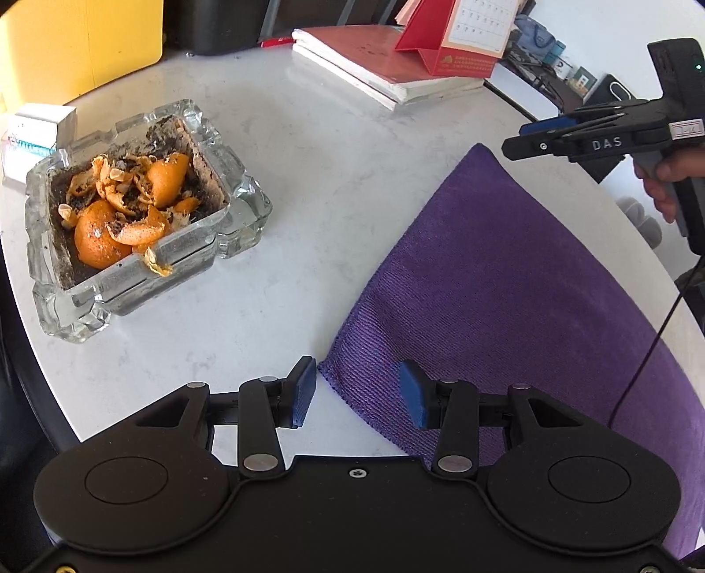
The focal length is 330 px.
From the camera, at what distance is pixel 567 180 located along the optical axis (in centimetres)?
36.9

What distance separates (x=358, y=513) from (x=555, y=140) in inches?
9.05

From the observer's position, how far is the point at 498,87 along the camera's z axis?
49.8cm

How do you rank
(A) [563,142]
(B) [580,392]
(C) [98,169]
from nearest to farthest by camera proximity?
(C) [98,169] → (A) [563,142] → (B) [580,392]

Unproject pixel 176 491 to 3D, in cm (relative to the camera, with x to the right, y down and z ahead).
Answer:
(-3.2, 3.6, 4.4)

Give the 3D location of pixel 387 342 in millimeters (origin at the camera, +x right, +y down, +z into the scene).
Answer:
(17, 29, 174)

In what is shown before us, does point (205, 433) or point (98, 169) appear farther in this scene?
point (98, 169)

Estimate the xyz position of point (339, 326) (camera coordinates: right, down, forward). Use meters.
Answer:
(-0.009, 0.020, 0.174)

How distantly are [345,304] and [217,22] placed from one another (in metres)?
0.309

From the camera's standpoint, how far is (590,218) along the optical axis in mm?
342

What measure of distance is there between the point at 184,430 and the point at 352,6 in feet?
1.565

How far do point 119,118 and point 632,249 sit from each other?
64.1 cm

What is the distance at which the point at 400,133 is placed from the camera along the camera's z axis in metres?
0.282

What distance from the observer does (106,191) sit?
136mm

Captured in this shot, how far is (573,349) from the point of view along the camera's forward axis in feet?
0.710

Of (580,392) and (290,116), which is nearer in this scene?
(580,392)

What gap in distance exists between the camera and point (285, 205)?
20.2cm

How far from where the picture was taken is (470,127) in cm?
33.7

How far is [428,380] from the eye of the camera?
107 mm

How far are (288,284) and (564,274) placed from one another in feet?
0.772

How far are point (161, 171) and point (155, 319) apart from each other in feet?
0.266

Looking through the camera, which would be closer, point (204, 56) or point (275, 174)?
point (275, 174)

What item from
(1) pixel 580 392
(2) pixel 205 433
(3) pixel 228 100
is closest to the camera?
(2) pixel 205 433
